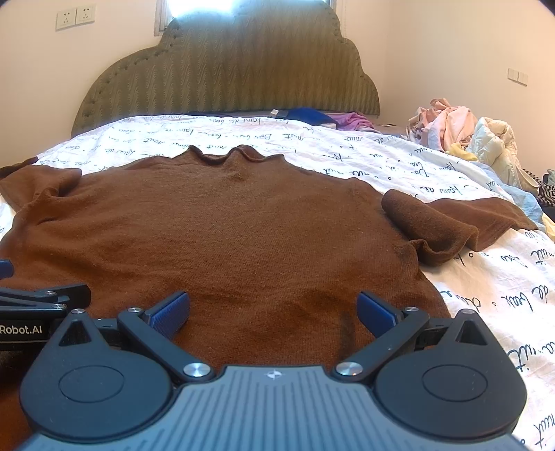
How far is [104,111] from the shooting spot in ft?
2.573

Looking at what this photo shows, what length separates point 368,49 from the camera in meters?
1.552

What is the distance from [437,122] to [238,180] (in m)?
0.759

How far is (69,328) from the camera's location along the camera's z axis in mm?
62

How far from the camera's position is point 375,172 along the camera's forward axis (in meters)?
0.388

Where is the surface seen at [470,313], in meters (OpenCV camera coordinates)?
(0.074, 0.031, 0.072)

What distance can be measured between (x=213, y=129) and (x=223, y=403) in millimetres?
542

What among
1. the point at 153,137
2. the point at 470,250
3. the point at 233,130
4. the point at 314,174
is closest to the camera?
the point at 470,250

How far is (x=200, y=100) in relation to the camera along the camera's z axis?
1.025 m

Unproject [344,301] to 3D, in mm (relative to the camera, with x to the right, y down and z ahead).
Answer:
(46, 45, 158)

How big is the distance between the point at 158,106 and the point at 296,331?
3.576 ft

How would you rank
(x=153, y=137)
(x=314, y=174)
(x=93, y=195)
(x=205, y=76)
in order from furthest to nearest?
(x=205, y=76)
(x=153, y=137)
(x=314, y=174)
(x=93, y=195)

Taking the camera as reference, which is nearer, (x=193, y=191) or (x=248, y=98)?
(x=193, y=191)

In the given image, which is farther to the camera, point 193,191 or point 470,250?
point 193,191

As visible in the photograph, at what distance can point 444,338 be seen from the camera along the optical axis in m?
0.063

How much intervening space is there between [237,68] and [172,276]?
1.194 meters

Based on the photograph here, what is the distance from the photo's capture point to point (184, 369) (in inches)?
2.18

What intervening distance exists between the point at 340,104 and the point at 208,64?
0.987 m

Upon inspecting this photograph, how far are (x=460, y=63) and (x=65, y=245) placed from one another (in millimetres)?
2328

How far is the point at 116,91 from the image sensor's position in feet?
2.552

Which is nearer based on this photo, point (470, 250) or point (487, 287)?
point (487, 287)

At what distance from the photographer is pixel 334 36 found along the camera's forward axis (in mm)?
1285

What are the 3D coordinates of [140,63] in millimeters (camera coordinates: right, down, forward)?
(-531, -672, 780)
